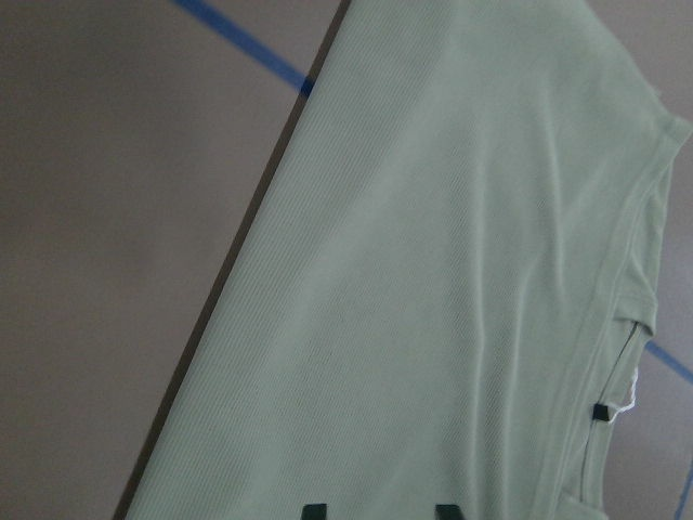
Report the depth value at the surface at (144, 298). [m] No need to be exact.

0.23 m

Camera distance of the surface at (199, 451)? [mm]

249 mm

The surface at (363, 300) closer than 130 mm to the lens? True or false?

false

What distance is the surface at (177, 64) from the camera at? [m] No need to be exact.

0.23 m

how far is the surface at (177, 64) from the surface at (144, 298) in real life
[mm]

108 mm

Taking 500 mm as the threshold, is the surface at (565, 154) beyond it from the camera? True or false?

false

